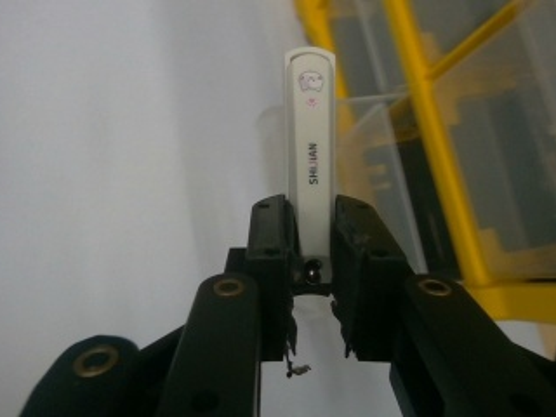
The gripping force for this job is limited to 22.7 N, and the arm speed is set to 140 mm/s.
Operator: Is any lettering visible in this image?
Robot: Yes, it is.
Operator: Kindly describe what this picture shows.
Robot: The picture shows a black two-fingered gripper holding a white nail clipper above a pale surface, beside a clear container with a yellow frame.
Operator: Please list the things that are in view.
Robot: A black gripper, a white nail clipper, a clear container with a yellow frame and a pale surface are in view.
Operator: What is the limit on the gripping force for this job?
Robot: The gripping force is limited to 22.7 N.
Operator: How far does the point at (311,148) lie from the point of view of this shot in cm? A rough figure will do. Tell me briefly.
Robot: 9 centimetres or so.
